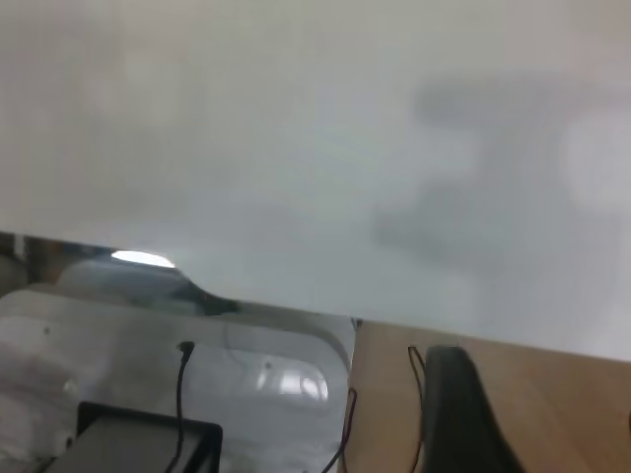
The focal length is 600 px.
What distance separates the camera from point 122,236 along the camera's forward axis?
43.4 cm

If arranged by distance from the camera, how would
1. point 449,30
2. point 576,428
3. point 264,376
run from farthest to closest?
point 576,428, point 264,376, point 449,30

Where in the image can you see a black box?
[138,443]

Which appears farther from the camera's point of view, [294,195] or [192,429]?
[192,429]

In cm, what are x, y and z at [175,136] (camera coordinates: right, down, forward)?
(-9.2, -7.2, 41.3)

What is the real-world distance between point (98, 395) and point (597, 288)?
0.50 metres

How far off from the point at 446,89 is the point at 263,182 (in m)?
0.14

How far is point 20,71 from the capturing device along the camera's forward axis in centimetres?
41.6

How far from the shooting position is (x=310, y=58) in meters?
0.39

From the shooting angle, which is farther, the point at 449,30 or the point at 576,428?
the point at 576,428

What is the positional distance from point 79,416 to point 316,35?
48.7 cm

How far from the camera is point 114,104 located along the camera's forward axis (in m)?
0.41

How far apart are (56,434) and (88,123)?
0.40m

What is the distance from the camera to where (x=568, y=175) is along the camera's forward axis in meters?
0.39

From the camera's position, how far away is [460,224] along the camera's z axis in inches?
15.92

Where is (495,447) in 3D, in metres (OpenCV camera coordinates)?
(0.027, 0.030, 0.088)

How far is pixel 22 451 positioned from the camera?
675 mm

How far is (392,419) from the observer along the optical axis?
2.823ft
